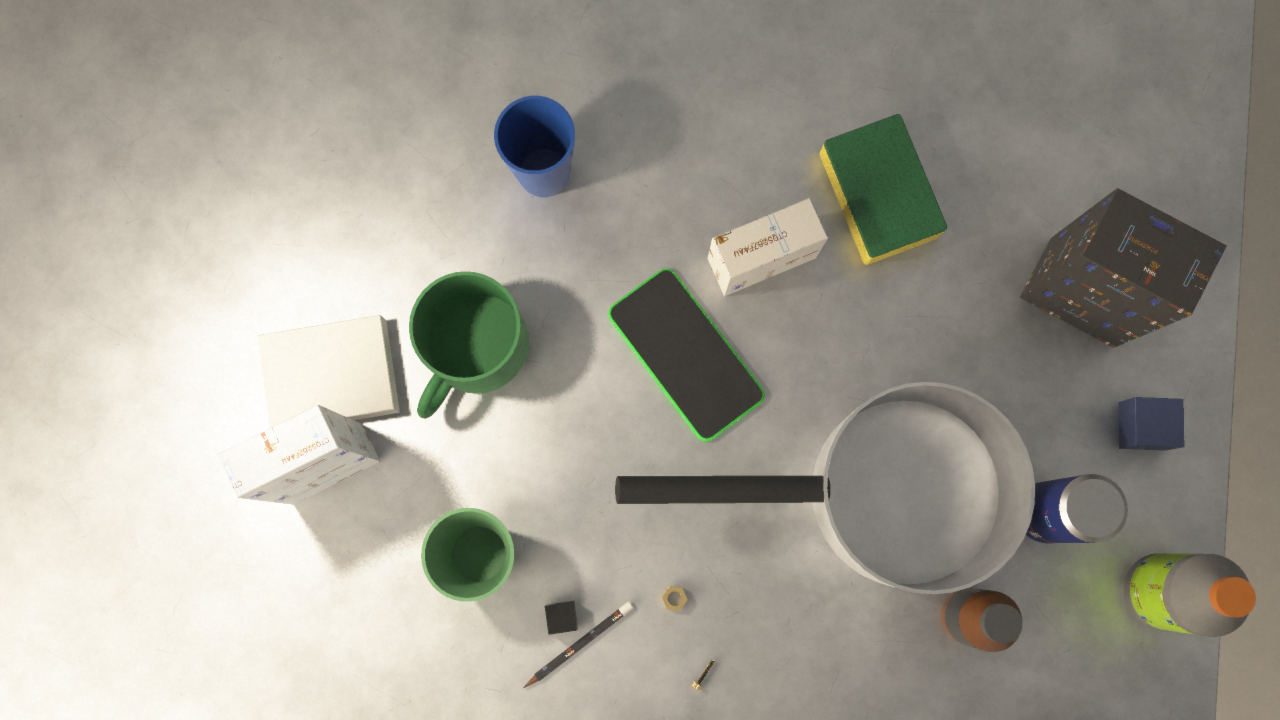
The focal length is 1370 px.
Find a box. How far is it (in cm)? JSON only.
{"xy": [766, 246], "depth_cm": 113.6}
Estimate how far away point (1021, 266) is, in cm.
121.8
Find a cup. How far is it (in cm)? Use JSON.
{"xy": [467, 554], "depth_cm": 117.9}
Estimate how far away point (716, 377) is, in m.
1.196
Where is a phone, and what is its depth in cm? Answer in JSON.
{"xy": [686, 354], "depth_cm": 119.9}
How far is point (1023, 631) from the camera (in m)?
1.174
